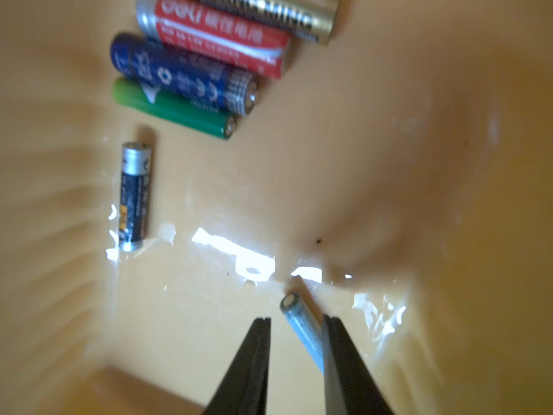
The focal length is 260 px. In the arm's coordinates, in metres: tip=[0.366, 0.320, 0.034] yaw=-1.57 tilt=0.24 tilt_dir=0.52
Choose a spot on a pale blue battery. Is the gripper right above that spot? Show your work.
Pale blue battery: at (301, 323)
Going straight down, the gripper lands at: (297, 303)
Error right in the image ≈ 0.002 m
Error up in the image ≈ -0.008 m
Image right, in the arm's axes = (cos(yaw), sin(yaw)) = (cos(-1.57), sin(-1.57)) = (0.001, -1.000)
Image up, in the arm's axes = (-sin(yaw), cos(yaw)) = (1.000, 0.001)
Move = error right × image right + error up × image up = 0.002 × (0.001, -1.000) + (-0.008) × (1.000, 0.001) = (-0.008, -0.002) m
Target = tip + move = (0.366, 0.320) + (-0.008, -0.002) = (0.358, 0.318) m
Distance to move = √((-0.008)² + (-0.002)²) = 0.008 m
Lined up (within 0.02 m)? 0.008 < 0.02, so yes
